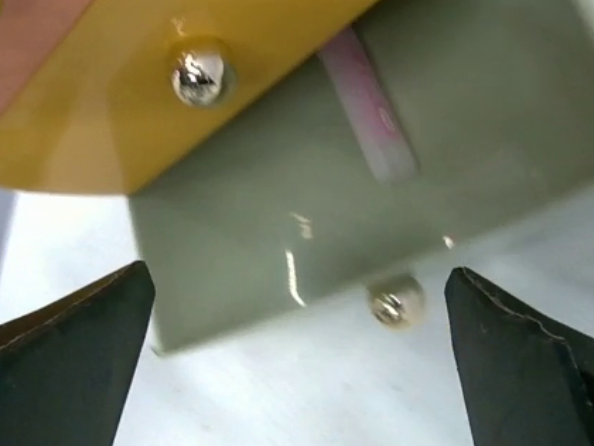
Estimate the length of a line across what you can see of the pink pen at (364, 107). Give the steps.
Physical span ≈ 2.1 cm
Endpoints: (347, 116), (388, 97)
Span in the image = √((388 - 347)² + (116 - 97)²) = 45 px
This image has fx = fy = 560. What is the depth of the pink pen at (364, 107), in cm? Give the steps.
Depth = focal length × physical span / span in the image = 560 × 2.1 / 45 = 26.1 cm
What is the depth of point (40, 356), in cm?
9.2
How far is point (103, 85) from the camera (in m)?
0.182
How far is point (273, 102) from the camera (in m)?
0.288
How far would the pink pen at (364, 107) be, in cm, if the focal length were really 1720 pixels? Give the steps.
Depth = focal length × physical span / span in the image = 1720 × 2.1 / 45 = 80.3 cm
